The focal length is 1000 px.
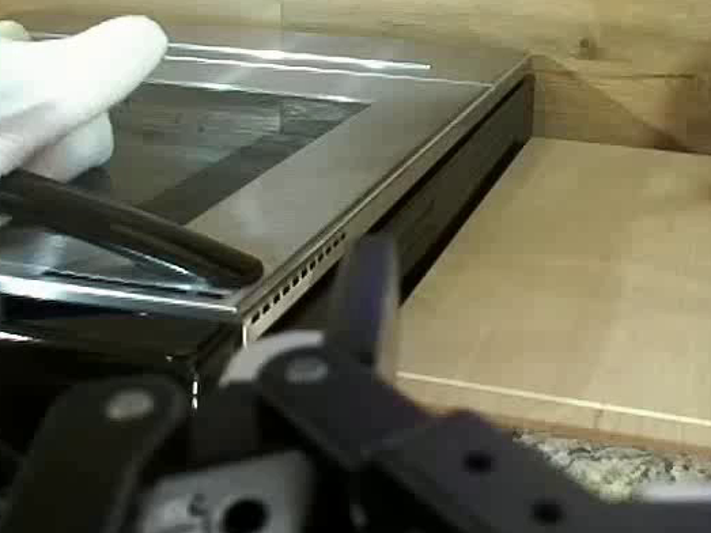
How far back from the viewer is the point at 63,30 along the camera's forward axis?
1522mm

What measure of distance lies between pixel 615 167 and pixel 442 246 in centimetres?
34.1

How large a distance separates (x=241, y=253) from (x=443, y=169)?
32.8 cm

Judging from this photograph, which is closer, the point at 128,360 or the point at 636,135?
the point at 128,360

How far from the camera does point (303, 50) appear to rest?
133.4cm

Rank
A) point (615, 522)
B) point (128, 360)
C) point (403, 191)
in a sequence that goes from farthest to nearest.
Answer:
1. point (403, 191)
2. point (128, 360)
3. point (615, 522)

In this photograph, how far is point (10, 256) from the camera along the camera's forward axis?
0.55m

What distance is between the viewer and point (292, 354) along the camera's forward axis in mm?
123

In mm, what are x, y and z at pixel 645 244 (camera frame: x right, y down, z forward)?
(263, -20, 882)

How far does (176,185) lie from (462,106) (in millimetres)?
343

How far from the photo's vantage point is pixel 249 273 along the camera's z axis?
0.53 meters

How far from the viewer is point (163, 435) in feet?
0.36

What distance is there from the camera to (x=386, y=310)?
0.14 m

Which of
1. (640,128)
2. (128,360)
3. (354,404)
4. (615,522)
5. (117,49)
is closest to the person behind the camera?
(615,522)

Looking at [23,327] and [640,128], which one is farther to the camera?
[640,128]

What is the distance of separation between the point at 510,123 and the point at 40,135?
25.87 inches

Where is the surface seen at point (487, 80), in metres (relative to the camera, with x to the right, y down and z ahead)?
(0.143, -0.201, 1.061)

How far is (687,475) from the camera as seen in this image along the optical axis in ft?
1.79

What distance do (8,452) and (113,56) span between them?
275 mm

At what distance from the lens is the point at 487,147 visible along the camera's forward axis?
3.355 ft

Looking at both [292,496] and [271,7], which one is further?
[271,7]

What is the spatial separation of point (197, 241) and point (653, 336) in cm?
33.1

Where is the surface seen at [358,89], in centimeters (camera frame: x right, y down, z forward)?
(0.3, -18.3, 102.1)
